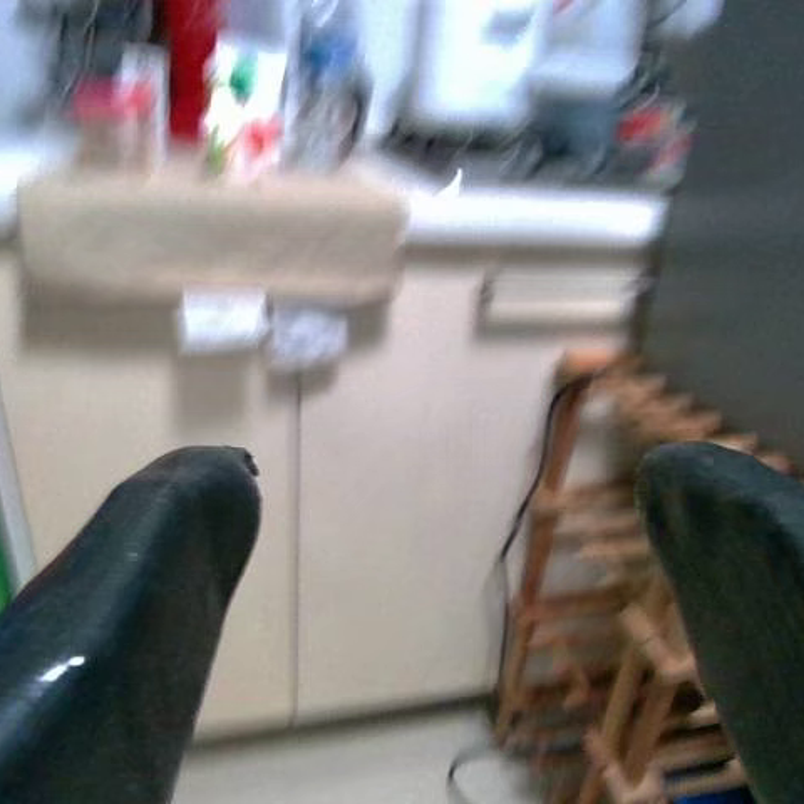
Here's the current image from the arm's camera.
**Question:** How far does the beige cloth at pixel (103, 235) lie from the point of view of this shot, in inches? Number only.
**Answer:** 20.9

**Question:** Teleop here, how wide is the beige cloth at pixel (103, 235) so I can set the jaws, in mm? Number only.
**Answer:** 86

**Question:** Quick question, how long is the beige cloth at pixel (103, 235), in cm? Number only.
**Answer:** 30.2

